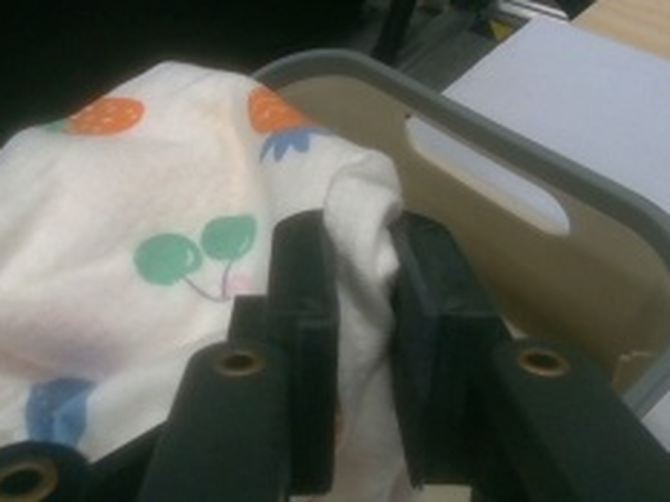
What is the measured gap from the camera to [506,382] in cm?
6.9

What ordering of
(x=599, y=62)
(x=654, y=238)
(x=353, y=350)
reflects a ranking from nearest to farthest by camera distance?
1. (x=353, y=350)
2. (x=654, y=238)
3. (x=599, y=62)

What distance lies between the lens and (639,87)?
0.325 meters

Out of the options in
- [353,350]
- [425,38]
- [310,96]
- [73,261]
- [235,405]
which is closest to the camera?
[235,405]

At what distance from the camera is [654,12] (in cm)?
38.6

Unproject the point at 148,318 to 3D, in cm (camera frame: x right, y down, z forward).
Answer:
(-3.5, 1.3, 11.8)

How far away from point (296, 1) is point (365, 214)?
1259 millimetres

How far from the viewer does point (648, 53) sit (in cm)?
33.8

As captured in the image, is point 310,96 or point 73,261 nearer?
point 73,261

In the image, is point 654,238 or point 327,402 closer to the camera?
point 327,402

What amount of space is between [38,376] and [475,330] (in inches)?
3.01

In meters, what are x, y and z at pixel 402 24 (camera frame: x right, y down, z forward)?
(0.148, -0.499, 1.366)

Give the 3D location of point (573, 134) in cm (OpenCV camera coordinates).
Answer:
(11.8, -5.9, 31.7)

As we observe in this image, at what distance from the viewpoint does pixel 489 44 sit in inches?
53.69

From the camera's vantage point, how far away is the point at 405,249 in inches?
3.72

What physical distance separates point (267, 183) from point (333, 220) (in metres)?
0.038

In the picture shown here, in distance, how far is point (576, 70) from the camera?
343 millimetres

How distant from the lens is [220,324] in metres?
0.116

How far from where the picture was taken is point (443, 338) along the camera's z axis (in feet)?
0.253

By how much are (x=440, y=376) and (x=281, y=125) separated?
0.084m

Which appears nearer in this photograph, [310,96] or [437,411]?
[437,411]

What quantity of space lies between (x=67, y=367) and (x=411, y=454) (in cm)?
6.3

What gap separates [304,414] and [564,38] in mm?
346
